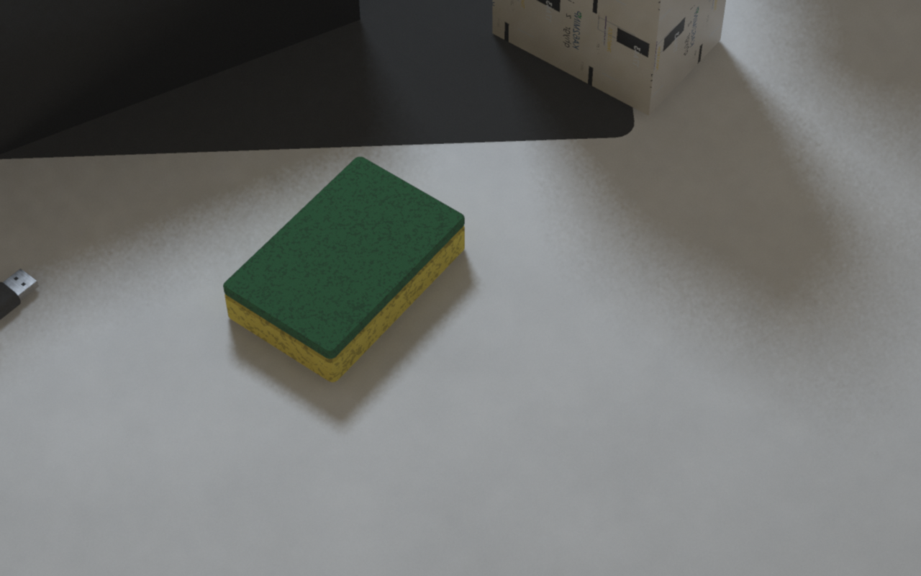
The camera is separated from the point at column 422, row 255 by thirty-five inches.
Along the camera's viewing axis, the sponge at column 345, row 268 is thirty-five inches out.
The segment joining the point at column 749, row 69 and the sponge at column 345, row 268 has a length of ten inches.
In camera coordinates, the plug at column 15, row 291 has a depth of thirty-six inches.
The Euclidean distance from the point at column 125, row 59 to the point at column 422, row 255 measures eight inches.
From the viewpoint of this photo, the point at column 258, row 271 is thirty-five inches away.
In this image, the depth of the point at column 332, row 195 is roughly thirty-six inches.
